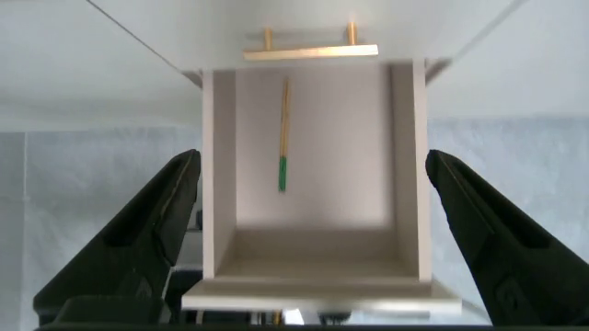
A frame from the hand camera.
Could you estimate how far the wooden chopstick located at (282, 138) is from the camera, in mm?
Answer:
568 mm or so.
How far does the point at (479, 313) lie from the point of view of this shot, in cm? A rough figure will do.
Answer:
89 cm, roughly.
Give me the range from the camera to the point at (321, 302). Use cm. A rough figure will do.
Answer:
Roughly 40 cm.
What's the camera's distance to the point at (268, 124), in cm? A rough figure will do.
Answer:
I'd estimate 57 cm.
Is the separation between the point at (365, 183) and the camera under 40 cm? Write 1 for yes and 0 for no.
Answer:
0
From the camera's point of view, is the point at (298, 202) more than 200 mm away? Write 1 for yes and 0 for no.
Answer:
1
